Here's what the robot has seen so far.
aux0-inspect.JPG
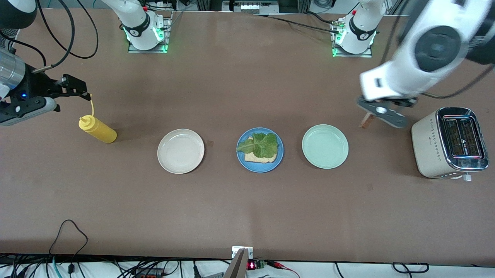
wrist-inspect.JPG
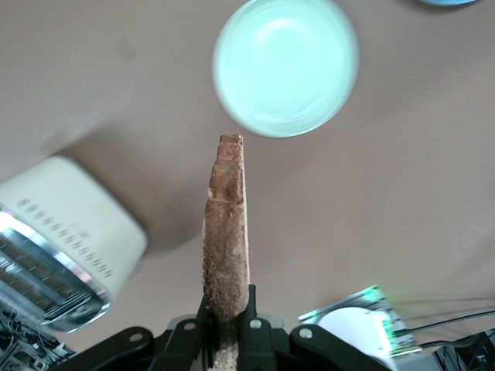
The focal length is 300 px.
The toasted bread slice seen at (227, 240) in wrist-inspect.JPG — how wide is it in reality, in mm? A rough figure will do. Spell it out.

nineteen millimetres

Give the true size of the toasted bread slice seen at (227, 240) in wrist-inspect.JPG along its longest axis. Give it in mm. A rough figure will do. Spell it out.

eighty-five millimetres

